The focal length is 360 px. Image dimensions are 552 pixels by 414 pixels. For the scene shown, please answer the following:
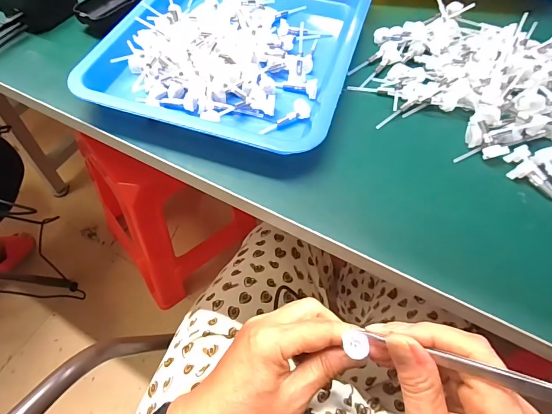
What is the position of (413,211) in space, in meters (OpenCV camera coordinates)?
(0.118, 0.004, 0.333)

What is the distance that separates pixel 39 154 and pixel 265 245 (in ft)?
2.91

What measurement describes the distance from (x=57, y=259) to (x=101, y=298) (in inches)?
11.99

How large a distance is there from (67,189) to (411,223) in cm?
118.4

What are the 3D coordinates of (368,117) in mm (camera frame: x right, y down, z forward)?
(91, -91, 376)

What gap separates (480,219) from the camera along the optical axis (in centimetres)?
32.7

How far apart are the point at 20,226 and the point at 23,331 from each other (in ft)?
1.07

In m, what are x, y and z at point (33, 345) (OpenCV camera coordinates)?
(-0.648, 0.370, 0.912)

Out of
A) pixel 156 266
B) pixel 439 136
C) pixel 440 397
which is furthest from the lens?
pixel 156 266

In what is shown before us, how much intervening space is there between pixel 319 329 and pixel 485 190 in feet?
0.66

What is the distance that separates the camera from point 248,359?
240 millimetres

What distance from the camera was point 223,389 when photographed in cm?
23.7

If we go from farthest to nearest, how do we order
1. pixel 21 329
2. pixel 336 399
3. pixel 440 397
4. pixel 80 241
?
pixel 80 241
pixel 21 329
pixel 336 399
pixel 440 397

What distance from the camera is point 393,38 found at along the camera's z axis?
1.403 feet

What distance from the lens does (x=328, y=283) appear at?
30.05 inches

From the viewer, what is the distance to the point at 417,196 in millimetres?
338

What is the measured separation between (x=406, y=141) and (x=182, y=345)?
1.167 ft

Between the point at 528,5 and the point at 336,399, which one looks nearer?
the point at 336,399

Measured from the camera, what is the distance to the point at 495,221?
326mm

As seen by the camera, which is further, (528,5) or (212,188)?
(528,5)

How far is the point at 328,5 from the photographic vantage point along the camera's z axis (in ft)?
1.59

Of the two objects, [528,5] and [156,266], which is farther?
[156,266]

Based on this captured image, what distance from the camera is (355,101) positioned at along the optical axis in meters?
0.39
